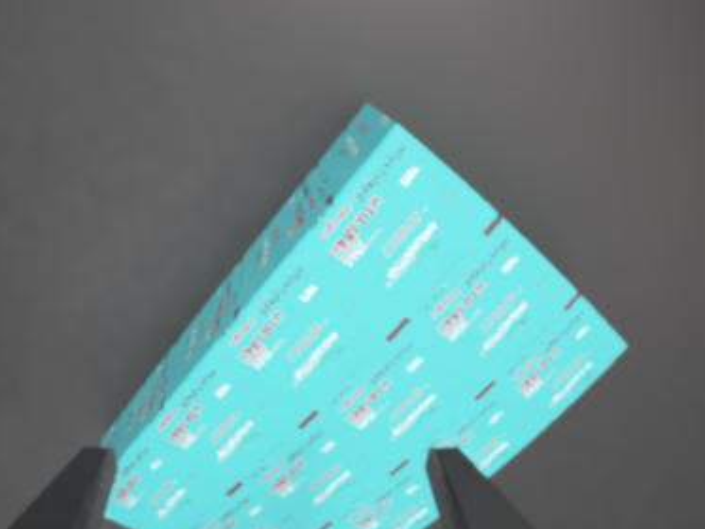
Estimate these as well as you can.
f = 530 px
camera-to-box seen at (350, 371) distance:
7.8 inches
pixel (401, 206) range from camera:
6.8 inches
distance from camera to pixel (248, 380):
7.6 inches
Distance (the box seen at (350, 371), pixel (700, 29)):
9.5 inches
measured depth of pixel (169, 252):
8.7 inches
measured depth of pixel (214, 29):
7.3 inches
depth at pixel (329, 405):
8.0 inches
